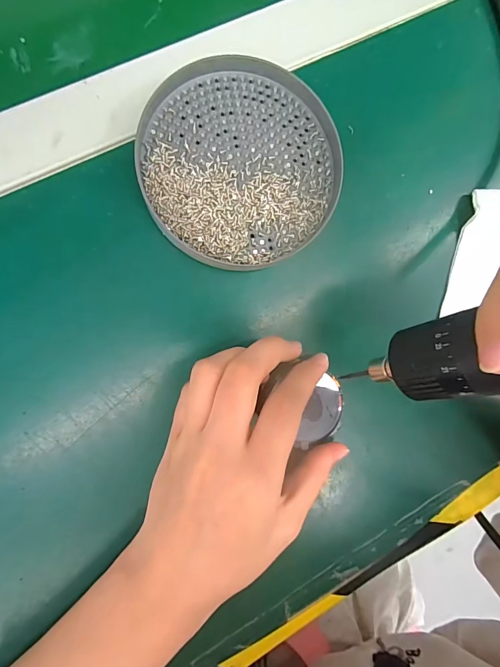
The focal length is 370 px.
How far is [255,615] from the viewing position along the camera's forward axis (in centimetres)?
22.0

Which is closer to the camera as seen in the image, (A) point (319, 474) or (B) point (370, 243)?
(A) point (319, 474)

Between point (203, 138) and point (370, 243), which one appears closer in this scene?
point (203, 138)

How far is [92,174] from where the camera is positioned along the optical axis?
0.209 meters

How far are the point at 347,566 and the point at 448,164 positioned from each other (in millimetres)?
266

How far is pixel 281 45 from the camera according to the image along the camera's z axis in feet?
0.734

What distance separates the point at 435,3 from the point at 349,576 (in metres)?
0.372

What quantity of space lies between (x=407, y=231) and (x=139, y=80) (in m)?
0.185

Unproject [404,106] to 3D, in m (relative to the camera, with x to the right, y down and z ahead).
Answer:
(0.101, -0.149, 0.240)

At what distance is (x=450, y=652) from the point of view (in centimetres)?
25.0

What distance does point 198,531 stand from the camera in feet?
0.548

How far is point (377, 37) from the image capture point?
23.8cm

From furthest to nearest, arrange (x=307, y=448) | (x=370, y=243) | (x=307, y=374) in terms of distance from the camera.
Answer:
(x=370, y=243)
(x=307, y=448)
(x=307, y=374)

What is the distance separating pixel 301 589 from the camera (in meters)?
0.223

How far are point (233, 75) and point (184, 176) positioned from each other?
0.219ft

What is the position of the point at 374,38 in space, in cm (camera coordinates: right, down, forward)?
(8.0, -19.1, 23.7)

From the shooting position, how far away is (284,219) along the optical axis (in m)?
0.216

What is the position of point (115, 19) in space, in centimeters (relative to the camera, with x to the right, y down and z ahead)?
(-25.1, -58.4, 68.1)

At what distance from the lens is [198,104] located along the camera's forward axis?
209 millimetres

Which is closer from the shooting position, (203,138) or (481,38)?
(203,138)

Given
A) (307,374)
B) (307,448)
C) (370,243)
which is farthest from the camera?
(370,243)

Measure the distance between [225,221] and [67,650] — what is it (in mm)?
231

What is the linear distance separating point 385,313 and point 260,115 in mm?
142
